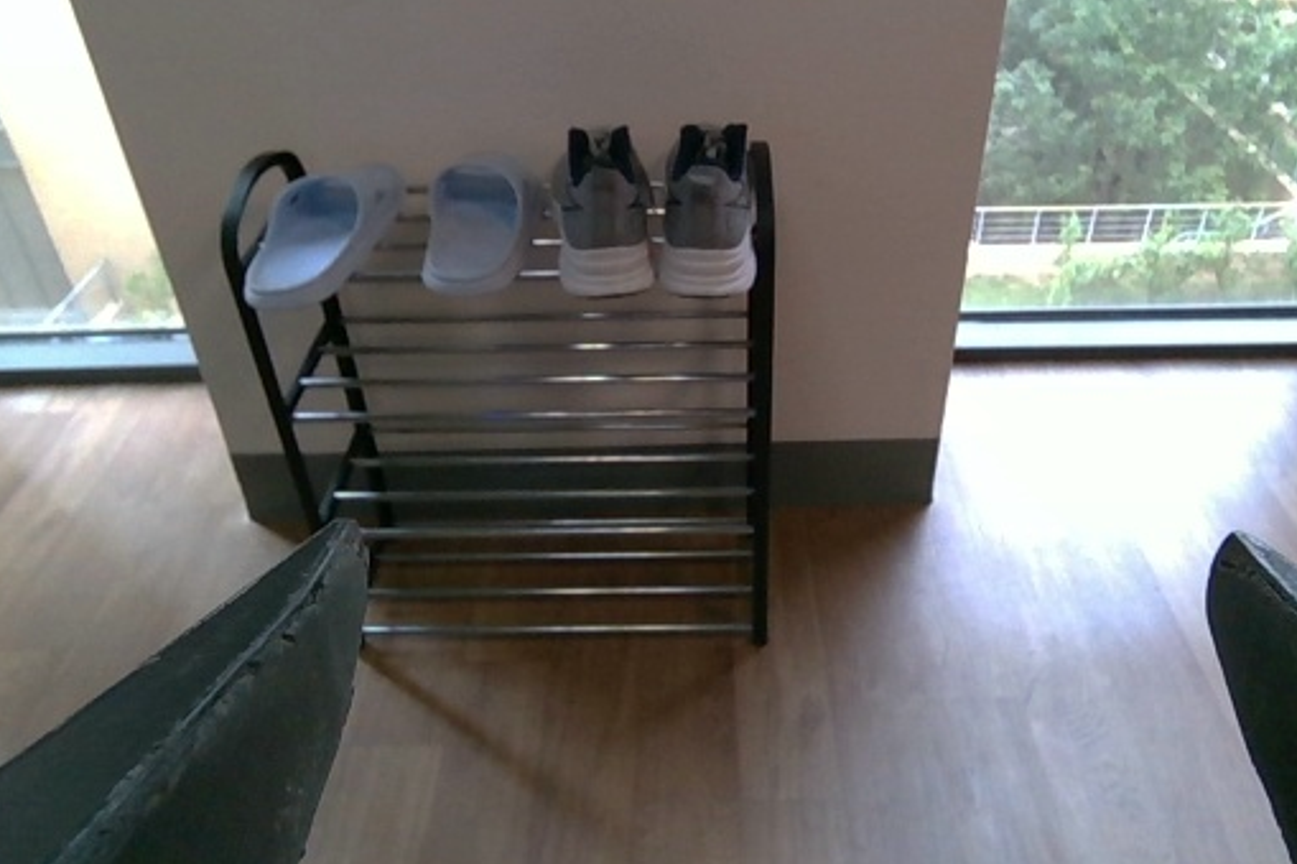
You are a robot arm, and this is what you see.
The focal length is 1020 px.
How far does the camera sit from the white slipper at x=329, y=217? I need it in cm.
That's 82.8 centimetres.
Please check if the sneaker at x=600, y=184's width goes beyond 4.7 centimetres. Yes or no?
Yes
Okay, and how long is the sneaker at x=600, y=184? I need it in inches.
Best guess, 5.7 inches.
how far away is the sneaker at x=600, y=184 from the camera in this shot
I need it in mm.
It's about 826 millimetres away.
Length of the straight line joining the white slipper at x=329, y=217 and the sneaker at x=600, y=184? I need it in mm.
~223 millimetres
